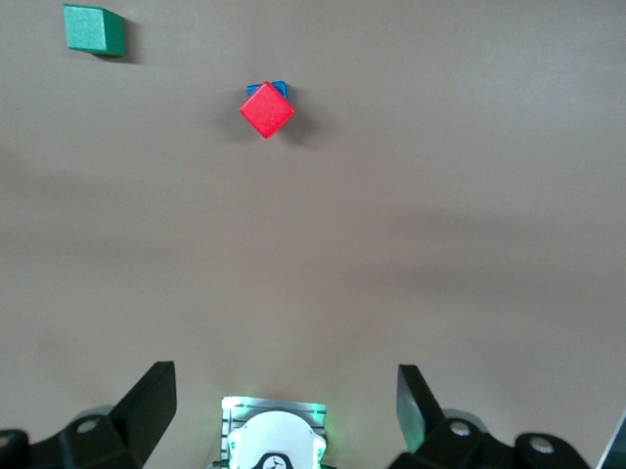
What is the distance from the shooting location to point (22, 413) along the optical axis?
715 mm

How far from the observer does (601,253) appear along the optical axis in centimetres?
61.3

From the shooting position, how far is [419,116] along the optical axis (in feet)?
1.785

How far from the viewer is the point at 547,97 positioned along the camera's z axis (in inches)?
21.10

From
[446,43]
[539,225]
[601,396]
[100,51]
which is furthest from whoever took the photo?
[601,396]

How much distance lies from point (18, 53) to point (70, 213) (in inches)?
9.03

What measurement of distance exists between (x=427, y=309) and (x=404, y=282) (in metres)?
0.066

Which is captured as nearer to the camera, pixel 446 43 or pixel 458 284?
pixel 446 43

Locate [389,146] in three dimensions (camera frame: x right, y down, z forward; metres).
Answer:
(0.109, -0.133, 0.557)

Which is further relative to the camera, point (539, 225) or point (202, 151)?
point (539, 225)

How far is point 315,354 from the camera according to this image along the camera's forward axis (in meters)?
0.674

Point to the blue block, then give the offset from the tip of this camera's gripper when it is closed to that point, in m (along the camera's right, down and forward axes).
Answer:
(279, 86), offset (-0.036, -0.253, 0.323)

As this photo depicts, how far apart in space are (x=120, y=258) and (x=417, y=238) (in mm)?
481

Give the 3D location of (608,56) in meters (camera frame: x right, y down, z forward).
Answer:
(0.406, -0.249, 0.520)

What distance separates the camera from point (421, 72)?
20.68 inches

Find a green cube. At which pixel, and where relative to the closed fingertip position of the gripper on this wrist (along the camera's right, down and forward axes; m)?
(94, 30), offset (-0.261, -0.312, 0.296)

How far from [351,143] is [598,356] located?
1.934 ft

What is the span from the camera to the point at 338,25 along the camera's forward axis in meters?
0.506

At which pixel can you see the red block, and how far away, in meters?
(266, 110), 0.455 meters

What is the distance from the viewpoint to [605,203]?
1.923ft
